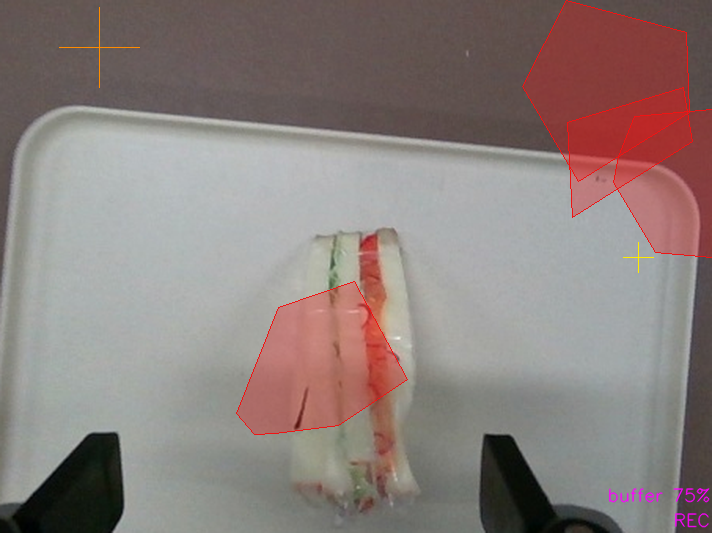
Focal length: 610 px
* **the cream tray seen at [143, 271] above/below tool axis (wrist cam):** Up: 1.0 centimeters.
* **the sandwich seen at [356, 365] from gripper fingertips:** 10.4 centimeters.
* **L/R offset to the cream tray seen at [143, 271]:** Left: 10.2 centimeters.
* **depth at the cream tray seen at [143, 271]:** 33.8 centimeters.
